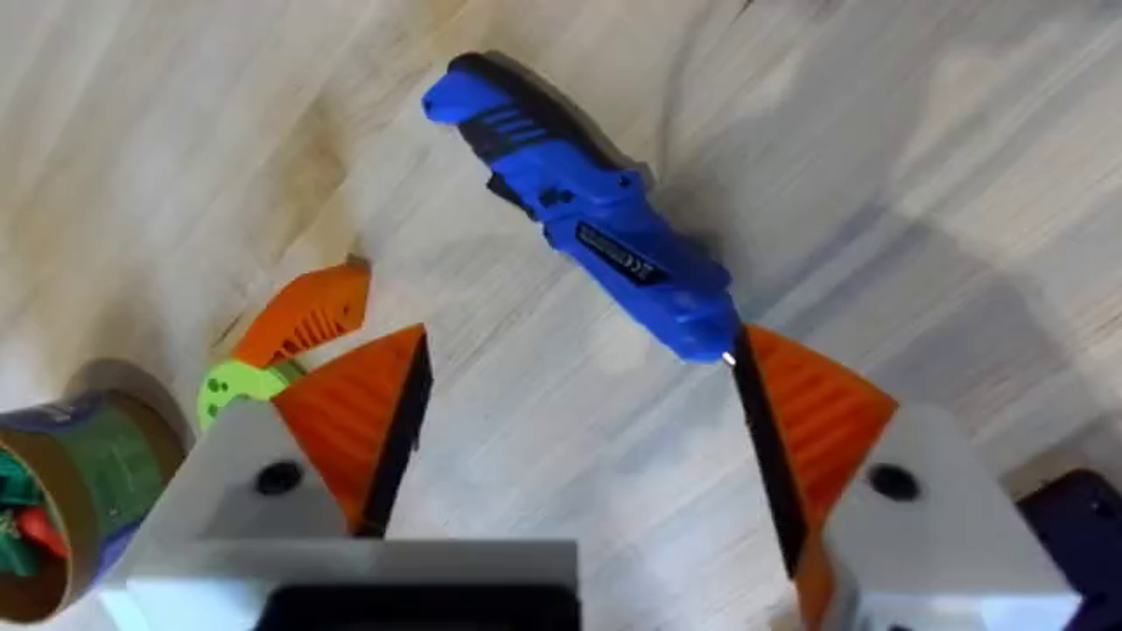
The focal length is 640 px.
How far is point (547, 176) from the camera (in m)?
0.317
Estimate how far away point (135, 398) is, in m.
0.482
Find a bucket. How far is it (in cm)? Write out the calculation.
Pixel: (95, 446)
Edges: (92, 391), (92, 586)
Apparent size = 586 − 391 = 195 px
True size ≈ 13.5 cm
Distance = focal length × true size / apparent size = 640 × 13.5 / 195 = 44.3 cm
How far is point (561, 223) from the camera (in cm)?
31.9
